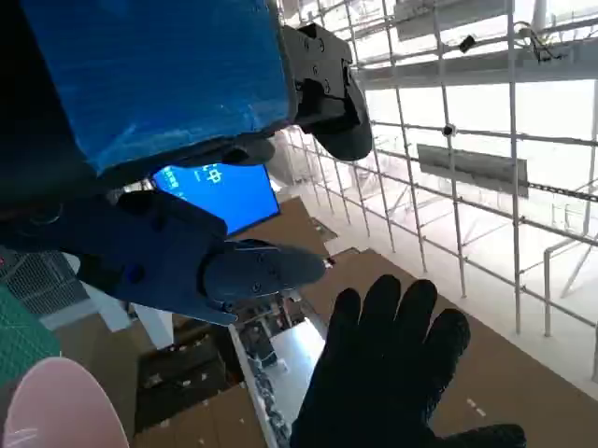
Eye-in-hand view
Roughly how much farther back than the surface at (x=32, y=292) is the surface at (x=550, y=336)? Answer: Roughly 1625 millimetres.
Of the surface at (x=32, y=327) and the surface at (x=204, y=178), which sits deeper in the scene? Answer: The surface at (x=204, y=178).
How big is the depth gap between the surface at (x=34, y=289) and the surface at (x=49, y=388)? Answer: Roughly 854 millimetres.
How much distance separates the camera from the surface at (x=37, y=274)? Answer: Roughly 1177 millimetres.
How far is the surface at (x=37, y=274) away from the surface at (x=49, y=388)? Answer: Roughly 1068 millimetres.
